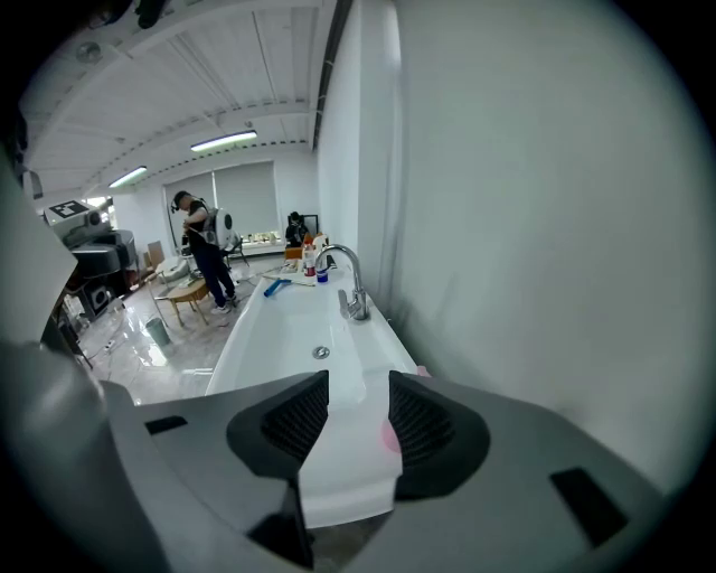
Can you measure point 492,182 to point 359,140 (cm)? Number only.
53.2
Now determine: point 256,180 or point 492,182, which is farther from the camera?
point 256,180
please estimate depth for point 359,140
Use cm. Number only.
54.6
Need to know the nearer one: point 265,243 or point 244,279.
point 244,279
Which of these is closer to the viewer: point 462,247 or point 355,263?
point 462,247
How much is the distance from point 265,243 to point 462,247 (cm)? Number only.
456.6
